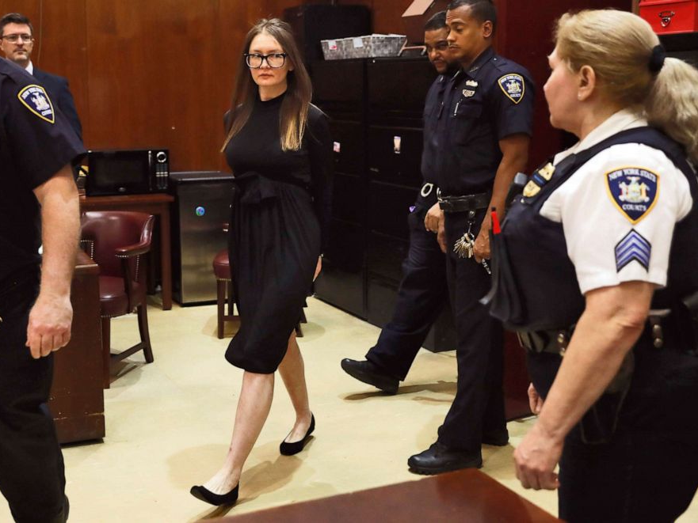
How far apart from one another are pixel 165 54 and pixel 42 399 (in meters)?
4.58

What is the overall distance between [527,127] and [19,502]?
2097mm

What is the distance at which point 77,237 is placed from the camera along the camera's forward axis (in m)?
2.35

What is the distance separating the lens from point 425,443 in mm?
3836

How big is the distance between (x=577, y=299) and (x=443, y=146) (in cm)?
192

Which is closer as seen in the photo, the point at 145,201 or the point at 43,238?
the point at 43,238

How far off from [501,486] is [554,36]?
89 cm

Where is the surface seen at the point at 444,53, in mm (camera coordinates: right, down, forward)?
(442, -970, 4447)

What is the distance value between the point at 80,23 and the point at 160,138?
0.93 meters

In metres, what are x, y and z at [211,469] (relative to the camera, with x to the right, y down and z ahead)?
(-0.52, 0.78, 3.58)

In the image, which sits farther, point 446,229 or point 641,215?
point 446,229

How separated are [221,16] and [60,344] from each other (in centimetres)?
480

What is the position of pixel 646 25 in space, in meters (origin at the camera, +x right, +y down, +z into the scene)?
(0.53, -0.42, 1.71)

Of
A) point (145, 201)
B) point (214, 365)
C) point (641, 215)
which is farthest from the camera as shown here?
point (145, 201)

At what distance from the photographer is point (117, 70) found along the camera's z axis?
6437mm

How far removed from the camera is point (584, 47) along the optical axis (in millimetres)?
1700

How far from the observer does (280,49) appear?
10.8 ft

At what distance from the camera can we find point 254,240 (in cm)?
337

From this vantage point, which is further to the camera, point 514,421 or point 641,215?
point 514,421

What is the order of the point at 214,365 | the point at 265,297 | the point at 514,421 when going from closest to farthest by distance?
the point at 265,297
the point at 514,421
the point at 214,365

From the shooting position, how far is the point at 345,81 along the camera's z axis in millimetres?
5770

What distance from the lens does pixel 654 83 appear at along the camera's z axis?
1741 mm

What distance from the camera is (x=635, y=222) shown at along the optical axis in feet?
5.28
